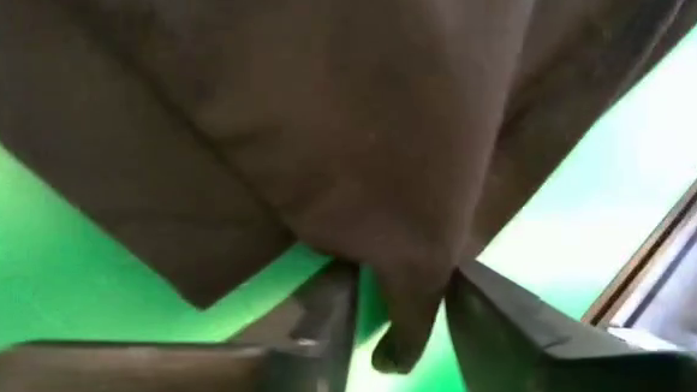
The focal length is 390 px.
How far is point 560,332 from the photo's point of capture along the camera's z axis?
59 mm

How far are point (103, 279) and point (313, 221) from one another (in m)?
0.050

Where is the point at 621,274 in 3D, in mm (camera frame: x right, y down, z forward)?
(138, 40, 193)

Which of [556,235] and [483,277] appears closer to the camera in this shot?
[483,277]

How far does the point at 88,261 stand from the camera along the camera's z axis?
87 millimetres

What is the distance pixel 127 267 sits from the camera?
9.1 centimetres

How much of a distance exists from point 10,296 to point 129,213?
0.029m

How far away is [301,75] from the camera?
0.306 feet

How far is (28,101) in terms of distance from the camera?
75 mm

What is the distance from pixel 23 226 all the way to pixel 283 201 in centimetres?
5.4

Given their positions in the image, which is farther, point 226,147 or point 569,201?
point 569,201

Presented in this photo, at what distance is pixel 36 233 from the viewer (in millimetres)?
82

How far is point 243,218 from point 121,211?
2.6 centimetres

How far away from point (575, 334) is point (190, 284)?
0.261ft

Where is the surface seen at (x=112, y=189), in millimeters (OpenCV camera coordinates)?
(-51, -1, 84)

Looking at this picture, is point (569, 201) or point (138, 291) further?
point (569, 201)

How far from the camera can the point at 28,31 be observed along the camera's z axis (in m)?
0.074

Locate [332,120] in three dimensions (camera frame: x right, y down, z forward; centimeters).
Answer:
(-0.4, -1.9, 9.7)

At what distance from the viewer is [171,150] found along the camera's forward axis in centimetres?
8.8

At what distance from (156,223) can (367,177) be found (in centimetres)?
5.1

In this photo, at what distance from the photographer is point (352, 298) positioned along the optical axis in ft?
0.287
